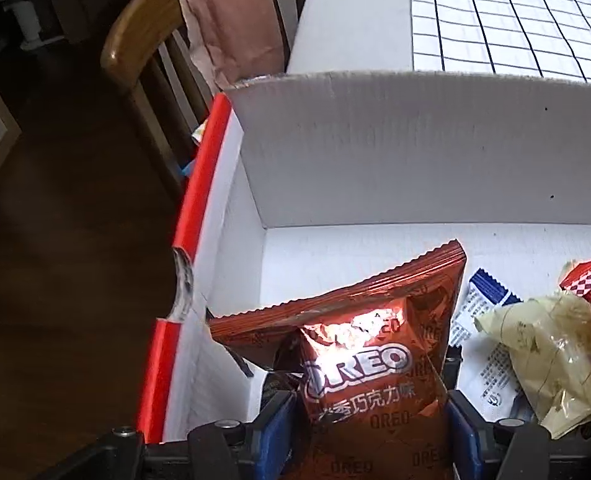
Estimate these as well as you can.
The picture puts the pale yellow packet at (547,354) at a depth of 166 millimetres.
Measured from the camera, the Oreo bag at (367,392) is 111 millimetres away.
The direct distance between the pale yellow packet at (547,354) and the box at (436,151) works out to 119 millimetres.
